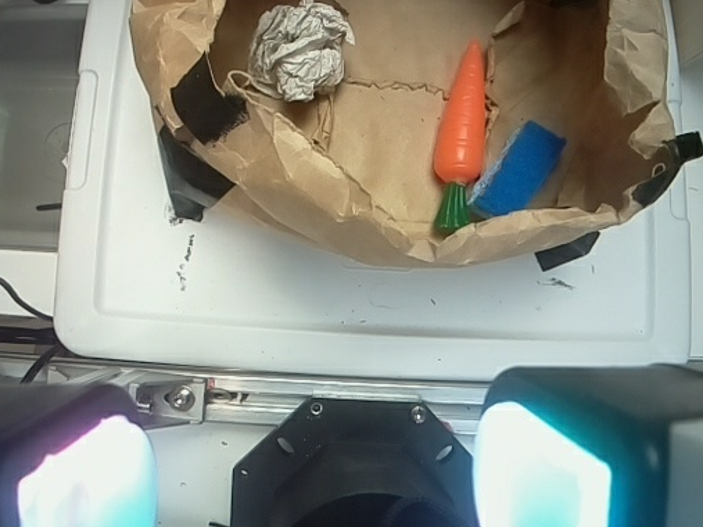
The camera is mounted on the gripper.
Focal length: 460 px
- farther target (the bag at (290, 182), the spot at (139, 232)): The spot at (139, 232).
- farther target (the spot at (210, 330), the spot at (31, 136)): The spot at (31, 136).
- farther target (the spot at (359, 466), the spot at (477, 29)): The spot at (477, 29).
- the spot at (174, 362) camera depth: 282 millimetres.
